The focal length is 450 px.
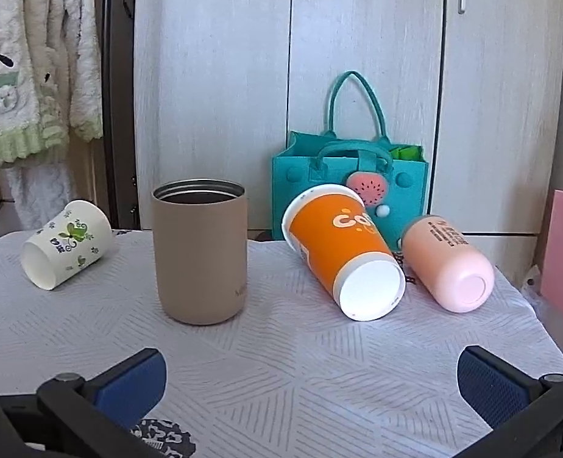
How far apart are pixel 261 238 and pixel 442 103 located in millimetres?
526

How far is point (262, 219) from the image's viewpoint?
107.3 centimetres

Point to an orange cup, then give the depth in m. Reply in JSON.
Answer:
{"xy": [344, 251], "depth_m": 0.370}

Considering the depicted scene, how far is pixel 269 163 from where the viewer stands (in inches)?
40.56

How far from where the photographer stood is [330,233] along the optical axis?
15.61 inches

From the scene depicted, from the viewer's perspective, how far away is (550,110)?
99.2 centimetres

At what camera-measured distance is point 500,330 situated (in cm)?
35.6

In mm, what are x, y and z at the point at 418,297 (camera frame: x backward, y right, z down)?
(-412, 130, 64)

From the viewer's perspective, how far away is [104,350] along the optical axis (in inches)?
12.35

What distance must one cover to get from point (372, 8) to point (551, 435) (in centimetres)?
101.4

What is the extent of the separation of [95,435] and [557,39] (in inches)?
48.92

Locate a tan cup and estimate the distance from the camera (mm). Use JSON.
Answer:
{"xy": [201, 251], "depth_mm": 330}

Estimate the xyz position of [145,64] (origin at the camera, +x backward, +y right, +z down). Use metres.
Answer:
(-0.950, -0.309, -0.371)

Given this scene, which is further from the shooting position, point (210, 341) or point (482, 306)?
point (482, 306)

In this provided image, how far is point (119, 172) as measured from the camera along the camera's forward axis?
1263 mm

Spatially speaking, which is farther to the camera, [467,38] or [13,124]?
[467,38]

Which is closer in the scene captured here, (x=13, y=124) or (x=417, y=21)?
(x=13, y=124)

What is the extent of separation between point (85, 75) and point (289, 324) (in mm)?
803

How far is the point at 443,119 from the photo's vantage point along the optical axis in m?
1.000

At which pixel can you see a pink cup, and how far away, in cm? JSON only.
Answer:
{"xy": [450, 263], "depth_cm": 36.9}
